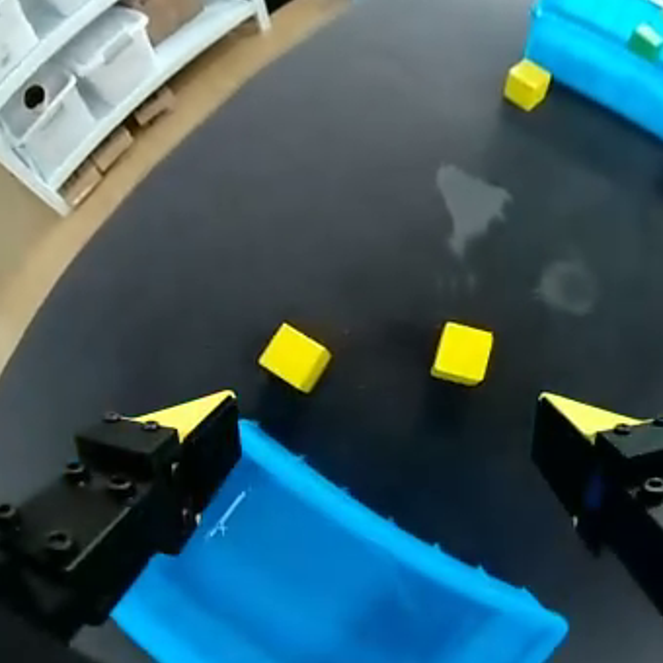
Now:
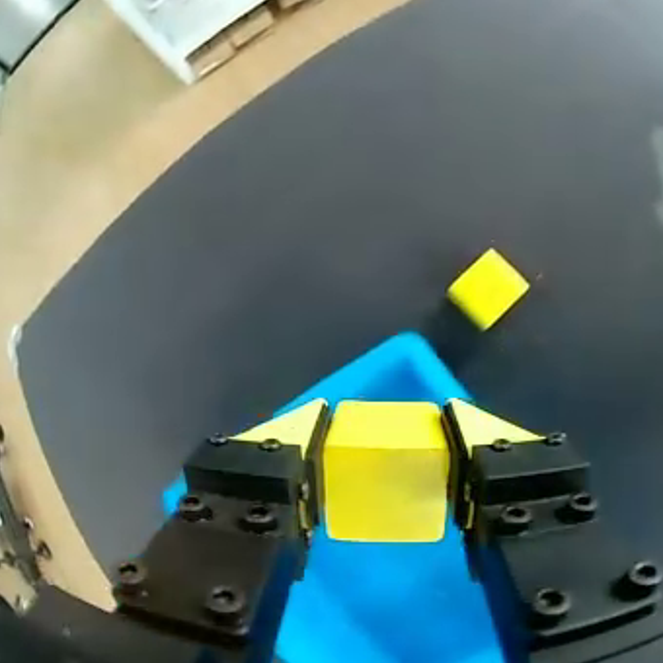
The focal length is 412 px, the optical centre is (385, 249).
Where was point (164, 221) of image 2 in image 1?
[43, 352]
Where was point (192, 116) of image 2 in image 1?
[68, 243]
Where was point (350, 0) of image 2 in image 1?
[194, 106]
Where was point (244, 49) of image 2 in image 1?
[110, 173]
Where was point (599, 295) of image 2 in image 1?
[407, 335]
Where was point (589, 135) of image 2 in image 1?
[373, 195]
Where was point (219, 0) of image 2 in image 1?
[79, 128]
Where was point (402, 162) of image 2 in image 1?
[213, 264]
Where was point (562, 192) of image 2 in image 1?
[353, 253]
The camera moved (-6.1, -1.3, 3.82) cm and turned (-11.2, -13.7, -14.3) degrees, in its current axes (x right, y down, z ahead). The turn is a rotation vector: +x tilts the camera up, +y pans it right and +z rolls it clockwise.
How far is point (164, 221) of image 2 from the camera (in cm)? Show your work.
In image 1: (43, 352)
Lens distortion: too large to triangulate
Depth by eye: about 28.8 cm
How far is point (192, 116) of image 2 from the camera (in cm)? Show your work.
In image 1: (68, 243)
Lens distortion: too large to triangulate
Depth by eye: about 126.4 cm
